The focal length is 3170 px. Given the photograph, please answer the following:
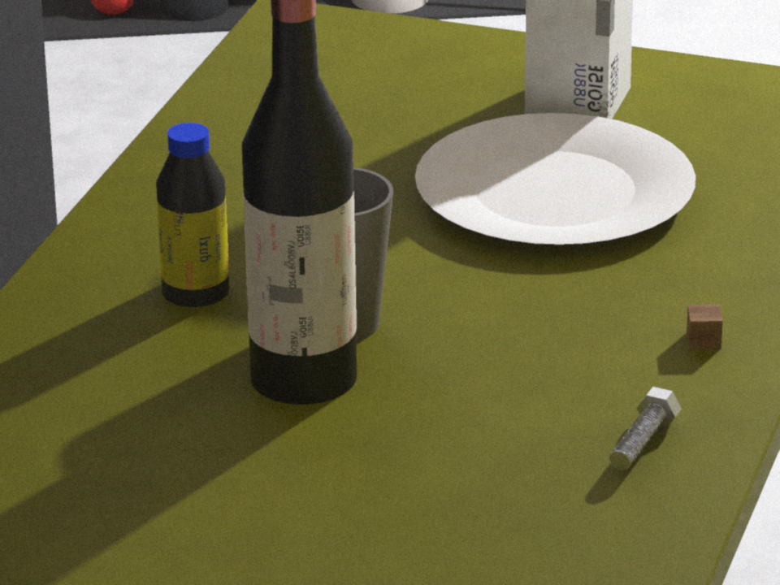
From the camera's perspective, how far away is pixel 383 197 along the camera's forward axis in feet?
7.480

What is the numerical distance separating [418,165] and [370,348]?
0.847ft

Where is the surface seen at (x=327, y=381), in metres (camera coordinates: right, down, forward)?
(-0.044, 0.062, 2.216)

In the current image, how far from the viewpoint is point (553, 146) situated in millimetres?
2544

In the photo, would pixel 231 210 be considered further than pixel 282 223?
Yes

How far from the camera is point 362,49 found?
8.918ft

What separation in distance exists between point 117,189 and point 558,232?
35.7 cm

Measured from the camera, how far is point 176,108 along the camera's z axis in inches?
103.29

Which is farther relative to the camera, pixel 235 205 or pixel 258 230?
pixel 235 205

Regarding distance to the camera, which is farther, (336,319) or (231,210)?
(231,210)

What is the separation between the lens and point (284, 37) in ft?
6.907

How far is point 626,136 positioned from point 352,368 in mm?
419

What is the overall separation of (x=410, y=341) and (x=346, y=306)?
10.6 centimetres

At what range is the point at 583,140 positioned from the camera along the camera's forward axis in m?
2.546

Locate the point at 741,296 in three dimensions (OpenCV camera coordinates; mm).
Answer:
(260, 3, 2345)

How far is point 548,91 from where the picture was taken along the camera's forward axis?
2.586 meters

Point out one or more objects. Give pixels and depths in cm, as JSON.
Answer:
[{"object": "bottle", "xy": [299, 225], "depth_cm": 214.8}]

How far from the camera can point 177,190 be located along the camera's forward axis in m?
2.295
